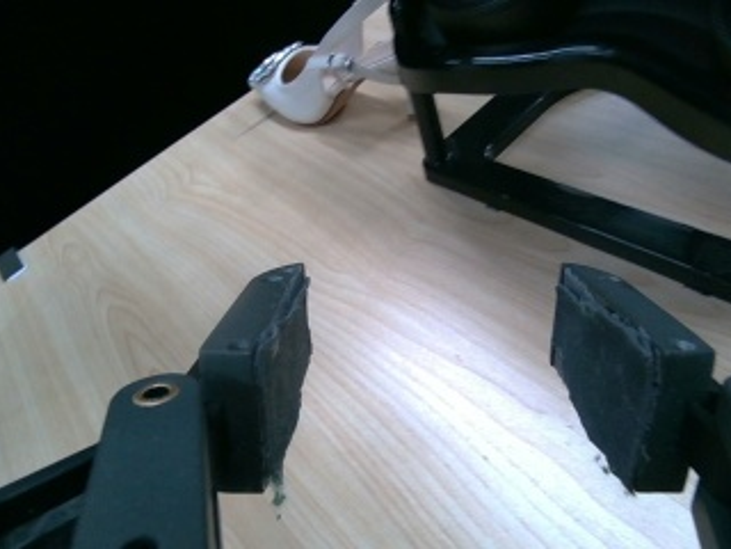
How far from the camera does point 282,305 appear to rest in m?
0.078

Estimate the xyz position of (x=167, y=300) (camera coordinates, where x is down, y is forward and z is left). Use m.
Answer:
(0.019, 0.370, 0.144)

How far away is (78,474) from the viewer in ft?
0.215

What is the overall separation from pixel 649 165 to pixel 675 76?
133 mm

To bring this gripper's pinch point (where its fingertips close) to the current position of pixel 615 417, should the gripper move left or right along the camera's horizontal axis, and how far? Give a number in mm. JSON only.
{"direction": "right", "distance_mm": 25}

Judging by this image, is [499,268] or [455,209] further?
[455,209]

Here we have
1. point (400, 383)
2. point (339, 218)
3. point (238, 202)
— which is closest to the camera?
point (400, 383)

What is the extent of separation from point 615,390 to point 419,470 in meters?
0.172

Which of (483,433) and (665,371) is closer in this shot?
(665,371)

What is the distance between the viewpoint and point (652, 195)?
289 mm

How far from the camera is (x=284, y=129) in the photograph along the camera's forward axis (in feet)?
1.586

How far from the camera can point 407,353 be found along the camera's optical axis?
274mm

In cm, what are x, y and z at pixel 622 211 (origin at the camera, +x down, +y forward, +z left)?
(-3.6, 27.4, -14.6)

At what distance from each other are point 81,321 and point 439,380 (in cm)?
28.8

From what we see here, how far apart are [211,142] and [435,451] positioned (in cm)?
40.0

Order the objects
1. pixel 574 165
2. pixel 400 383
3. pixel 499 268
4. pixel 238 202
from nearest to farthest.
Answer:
1. pixel 400 383
2. pixel 499 268
3. pixel 574 165
4. pixel 238 202

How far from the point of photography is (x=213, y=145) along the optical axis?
1.665 ft

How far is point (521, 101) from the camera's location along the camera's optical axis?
0.369 meters

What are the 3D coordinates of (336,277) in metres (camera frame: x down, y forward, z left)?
(0.002, 0.330, 0.018)

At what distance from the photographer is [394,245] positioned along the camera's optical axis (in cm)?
33.3

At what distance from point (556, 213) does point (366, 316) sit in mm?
129

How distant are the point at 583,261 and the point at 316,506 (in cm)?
19.1

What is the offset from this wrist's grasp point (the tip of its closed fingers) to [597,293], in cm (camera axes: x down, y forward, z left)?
(-0.3, -2.8, -2.5)

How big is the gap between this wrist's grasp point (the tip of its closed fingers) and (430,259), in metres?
0.205

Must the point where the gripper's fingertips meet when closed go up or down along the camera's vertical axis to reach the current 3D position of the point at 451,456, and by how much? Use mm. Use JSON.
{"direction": "down", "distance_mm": 79}

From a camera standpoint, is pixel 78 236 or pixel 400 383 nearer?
pixel 400 383

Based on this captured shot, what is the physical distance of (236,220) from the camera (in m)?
0.409
